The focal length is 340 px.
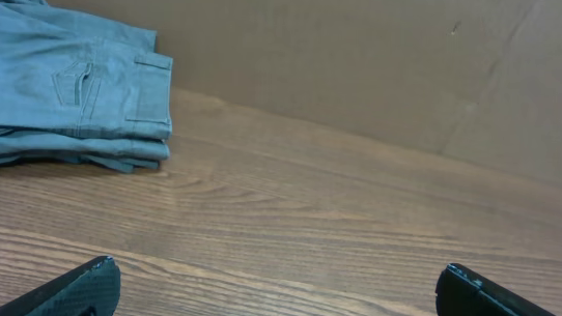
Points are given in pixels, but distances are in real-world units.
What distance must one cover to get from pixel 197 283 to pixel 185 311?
0.087ft

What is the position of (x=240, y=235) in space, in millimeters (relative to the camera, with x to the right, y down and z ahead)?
(-41, 78, 337)

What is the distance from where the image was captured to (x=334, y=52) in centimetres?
55.9

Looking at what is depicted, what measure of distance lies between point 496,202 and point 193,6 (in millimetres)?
586

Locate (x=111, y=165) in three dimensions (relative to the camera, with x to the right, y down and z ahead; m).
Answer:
(-0.181, 0.008, 0.358)

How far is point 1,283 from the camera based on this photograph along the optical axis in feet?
0.773

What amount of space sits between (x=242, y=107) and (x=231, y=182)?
0.229 m

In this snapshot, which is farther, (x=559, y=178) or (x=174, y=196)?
(x=559, y=178)

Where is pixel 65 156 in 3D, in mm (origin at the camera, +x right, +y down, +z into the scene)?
(-219, -1, 341)

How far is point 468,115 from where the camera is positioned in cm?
61.9

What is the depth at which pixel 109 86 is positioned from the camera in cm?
41.2

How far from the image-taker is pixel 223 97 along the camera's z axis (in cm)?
60.5

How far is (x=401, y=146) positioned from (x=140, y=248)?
514 mm

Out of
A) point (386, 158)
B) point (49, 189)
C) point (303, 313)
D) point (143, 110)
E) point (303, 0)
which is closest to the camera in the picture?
point (303, 313)

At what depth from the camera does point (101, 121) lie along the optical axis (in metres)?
0.338

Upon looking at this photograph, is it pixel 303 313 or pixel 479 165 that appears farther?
pixel 479 165

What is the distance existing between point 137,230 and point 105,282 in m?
0.236

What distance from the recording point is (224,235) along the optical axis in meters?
0.331

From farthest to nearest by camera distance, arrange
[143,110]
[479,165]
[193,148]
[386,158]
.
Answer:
1. [479,165]
2. [386,158]
3. [193,148]
4. [143,110]

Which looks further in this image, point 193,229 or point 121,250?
point 193,229

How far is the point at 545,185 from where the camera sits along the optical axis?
0.683 m

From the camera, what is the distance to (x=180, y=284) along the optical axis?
0.896ft

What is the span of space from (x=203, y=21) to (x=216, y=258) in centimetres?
39.2
